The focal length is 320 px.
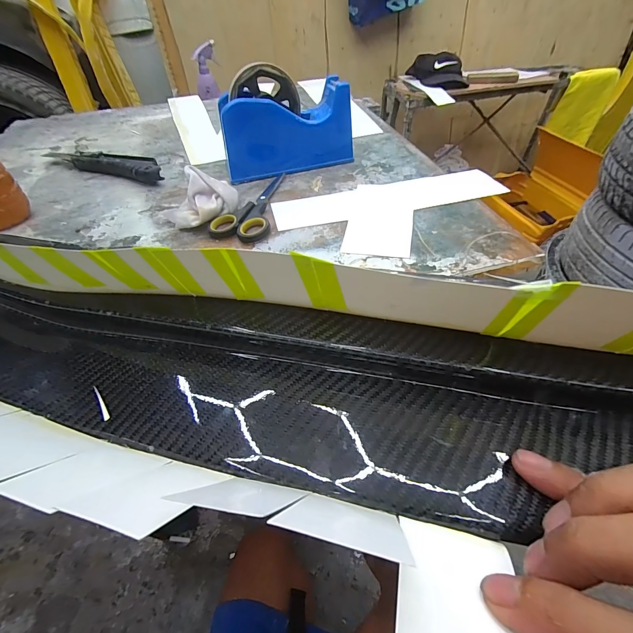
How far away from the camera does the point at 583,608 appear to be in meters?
0.089

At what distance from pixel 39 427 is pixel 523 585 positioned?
0.720 feet

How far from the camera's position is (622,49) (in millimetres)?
1519

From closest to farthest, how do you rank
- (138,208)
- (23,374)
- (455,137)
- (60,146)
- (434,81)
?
(23,374), (138,208), (60,146), (434,81), (455,137)

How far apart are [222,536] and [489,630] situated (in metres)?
0.854

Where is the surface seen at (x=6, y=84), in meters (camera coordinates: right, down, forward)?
(-1.116, -0.833, 1.166)

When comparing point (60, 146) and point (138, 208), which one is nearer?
point (138, 208)

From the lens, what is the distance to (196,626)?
0.676 metres

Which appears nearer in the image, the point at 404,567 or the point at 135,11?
the point at 404,567

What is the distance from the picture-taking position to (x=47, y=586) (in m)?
0.729

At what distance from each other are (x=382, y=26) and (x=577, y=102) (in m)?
0.807

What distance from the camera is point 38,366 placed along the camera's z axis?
194mm

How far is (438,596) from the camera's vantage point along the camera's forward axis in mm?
108

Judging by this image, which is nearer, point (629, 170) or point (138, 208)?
point (138, 208)

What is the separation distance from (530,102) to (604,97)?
1.221 ft

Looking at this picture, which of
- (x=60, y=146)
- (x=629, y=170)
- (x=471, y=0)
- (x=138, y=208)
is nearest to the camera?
(x=138, y=208)

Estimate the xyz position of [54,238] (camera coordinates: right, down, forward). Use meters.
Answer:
(-0.265, -0.079, 0.329)

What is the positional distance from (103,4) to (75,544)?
5.776 feet

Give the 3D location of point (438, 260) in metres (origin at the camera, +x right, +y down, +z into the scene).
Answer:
(0.106, -0.048, 0.280)

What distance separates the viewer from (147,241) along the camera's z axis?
1.051 ft

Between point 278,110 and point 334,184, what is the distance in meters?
0.106

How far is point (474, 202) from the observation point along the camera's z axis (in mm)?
343

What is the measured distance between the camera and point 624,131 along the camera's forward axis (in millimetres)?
763
